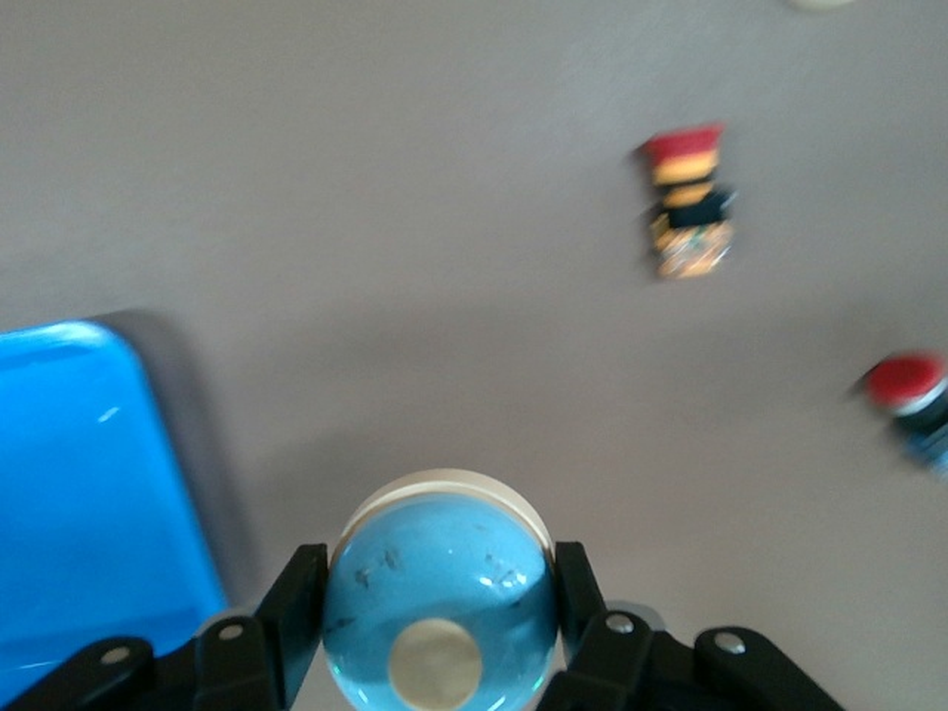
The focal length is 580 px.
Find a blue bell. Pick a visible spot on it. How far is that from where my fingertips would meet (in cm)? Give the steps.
Where the fingertips would meet: pixel (439, 566), depth ≈ 16.4 cm
Blue bell: pixel (439, 591), depth ≈ 12.3 cm
Forward = object depth - fingertip depth = 12.3 - 16.4 = -4.1 cm
Right of the fingertips ≈ 0.3 cm
Down from the fingertips ≈ -0.9 cm
Total distance = sqrt(forward^2 + right^2 + down^2) = sqrt((-4.1)^2 + 0.3^2 + (-0.9)^2) = 4.2 cm
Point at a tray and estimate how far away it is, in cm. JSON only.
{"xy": [74, 491], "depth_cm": 38.0}
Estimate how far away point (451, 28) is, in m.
0.315
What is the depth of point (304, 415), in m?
0.369
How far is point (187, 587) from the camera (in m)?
0.397
